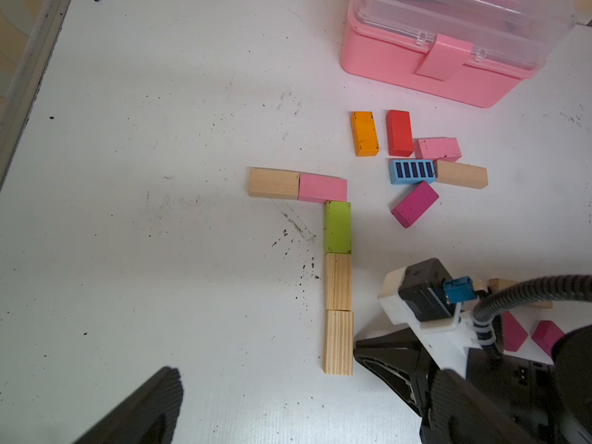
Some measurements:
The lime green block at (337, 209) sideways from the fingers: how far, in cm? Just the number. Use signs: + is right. 3
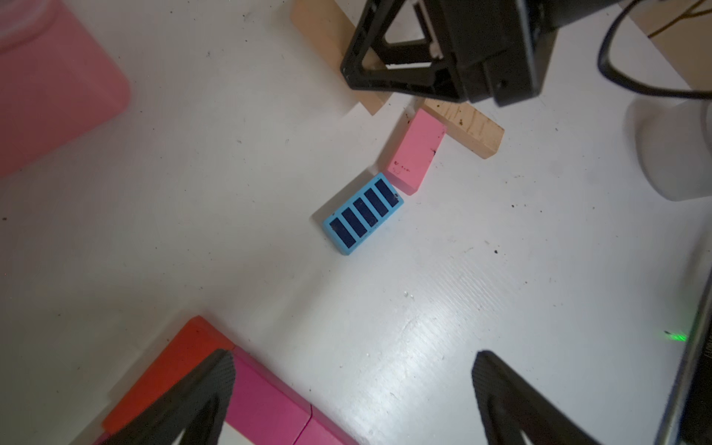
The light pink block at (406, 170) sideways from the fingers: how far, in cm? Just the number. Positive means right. 4
